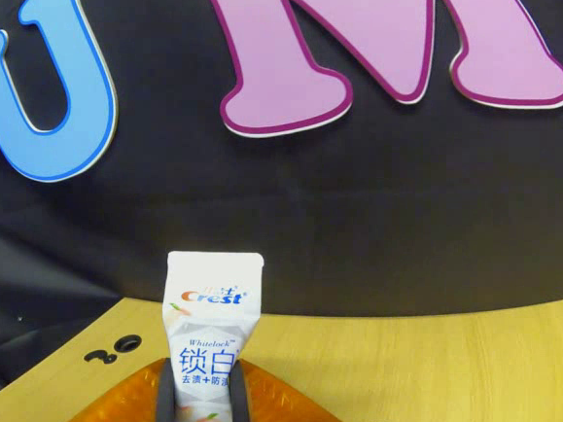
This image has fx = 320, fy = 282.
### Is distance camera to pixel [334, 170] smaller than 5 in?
No

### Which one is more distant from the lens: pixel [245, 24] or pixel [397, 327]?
Looks like pixel [397, 327].

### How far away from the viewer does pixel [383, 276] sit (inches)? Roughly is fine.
It's 15 in away.

